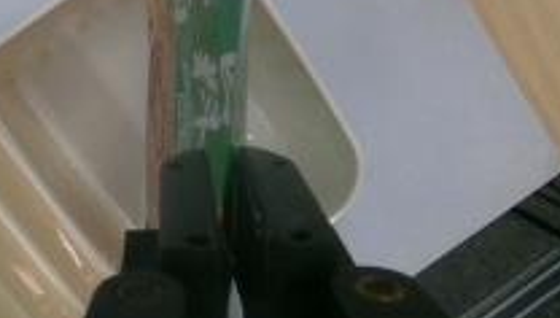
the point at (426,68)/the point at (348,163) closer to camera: The point at (348,163).
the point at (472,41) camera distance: 35.6 cm.
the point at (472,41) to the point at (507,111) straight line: 4.7 cm.
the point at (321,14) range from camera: 33.0 cm.
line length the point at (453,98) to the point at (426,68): 2.4 cm.
